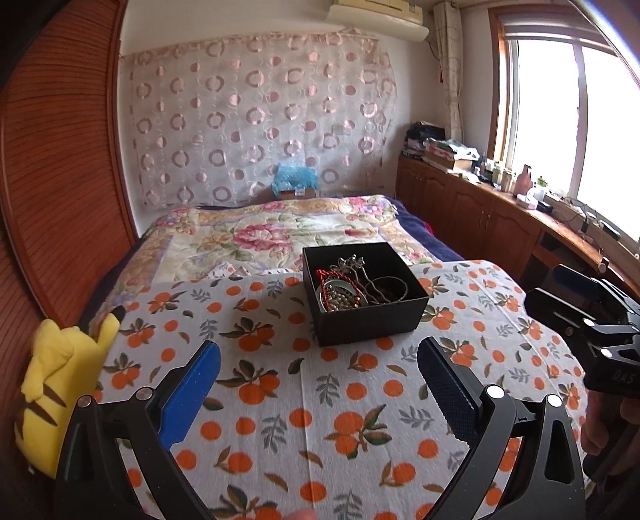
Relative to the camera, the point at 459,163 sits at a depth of 57.5 inches.
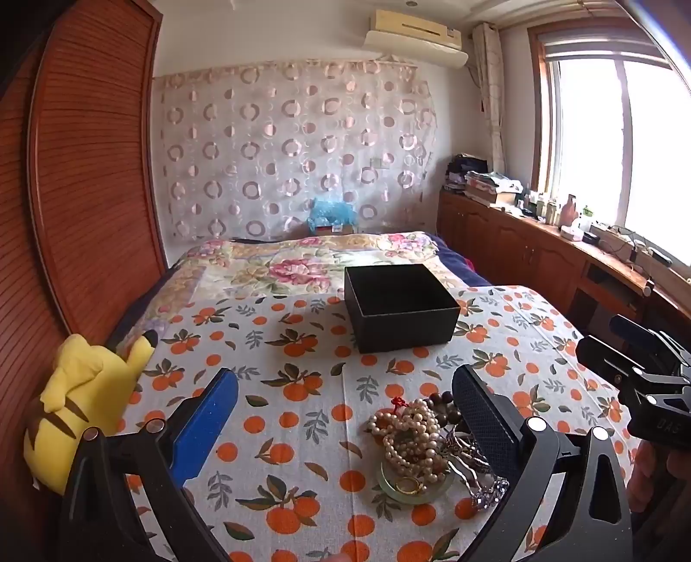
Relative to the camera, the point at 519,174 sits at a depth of 64.4 inches.
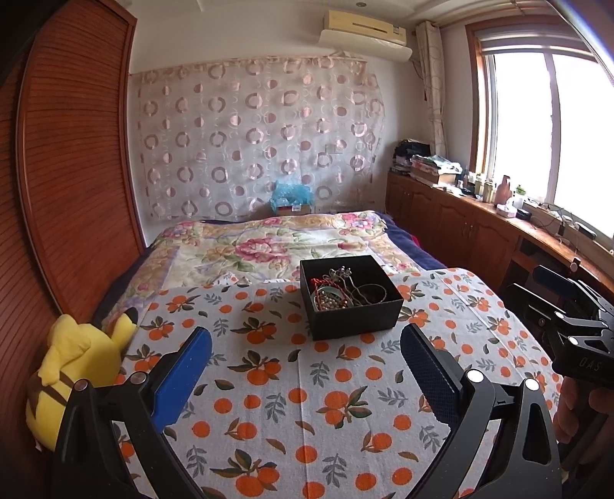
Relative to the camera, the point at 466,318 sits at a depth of 13.2 inches.
